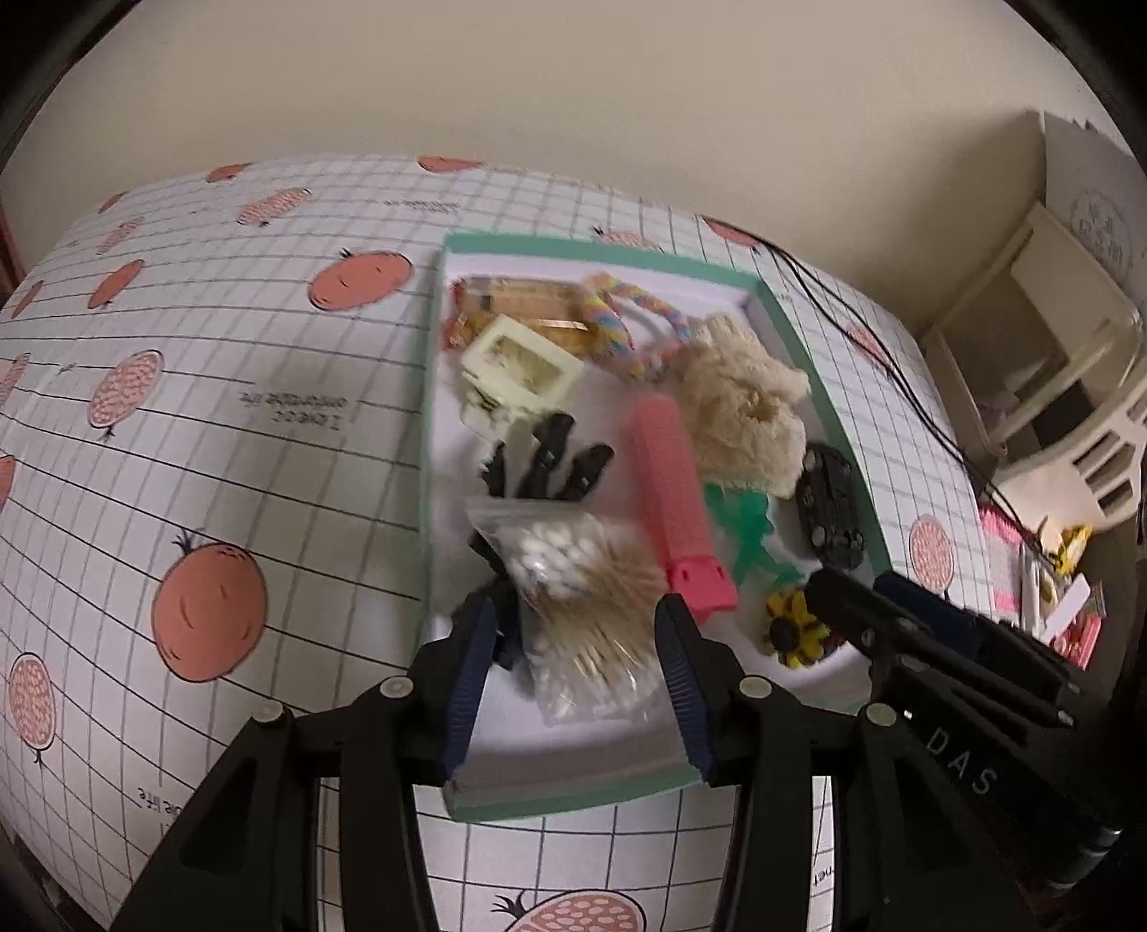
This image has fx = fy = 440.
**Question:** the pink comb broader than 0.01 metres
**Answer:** yep

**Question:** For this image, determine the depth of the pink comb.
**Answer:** 0.181 metres

